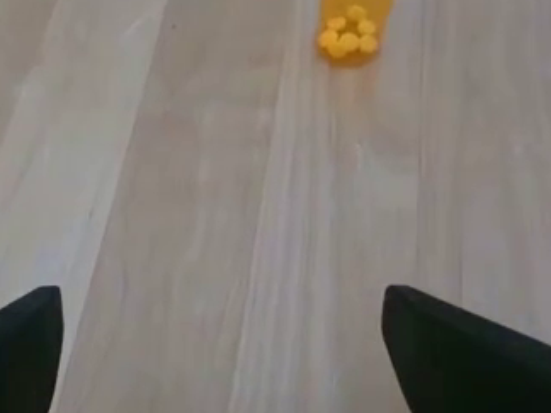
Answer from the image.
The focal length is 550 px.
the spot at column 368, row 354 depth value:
15 cm
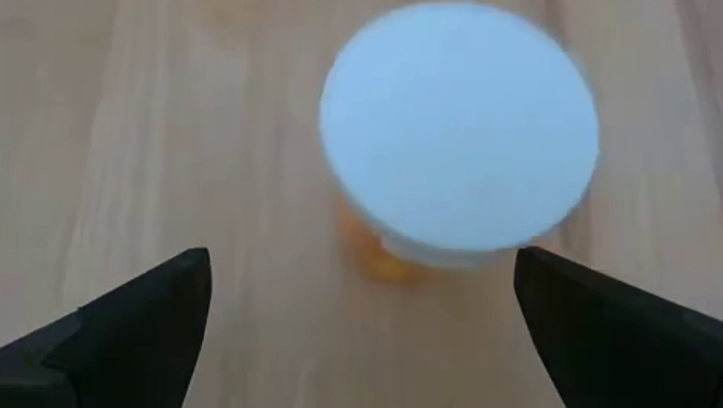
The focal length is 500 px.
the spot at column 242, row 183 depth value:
14 cm
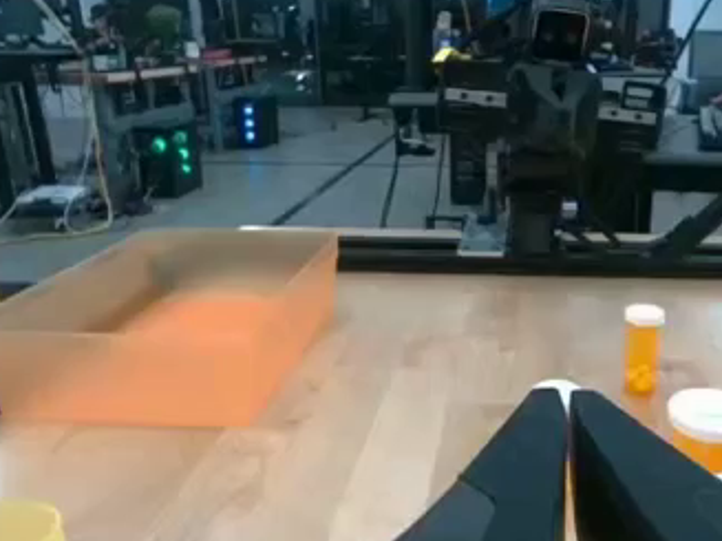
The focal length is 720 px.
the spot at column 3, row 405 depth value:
51 cm
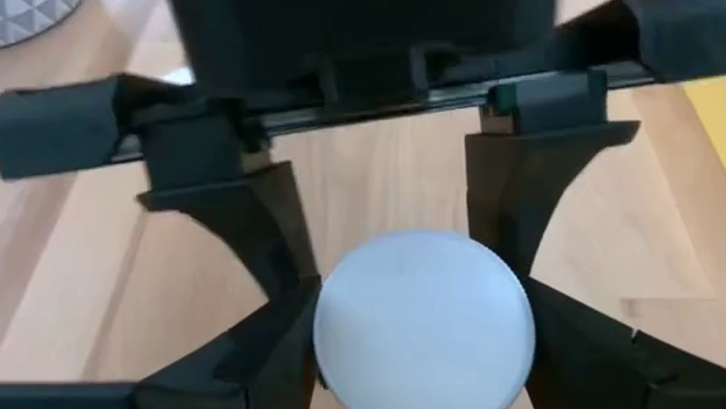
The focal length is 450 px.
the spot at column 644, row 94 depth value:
28 cm
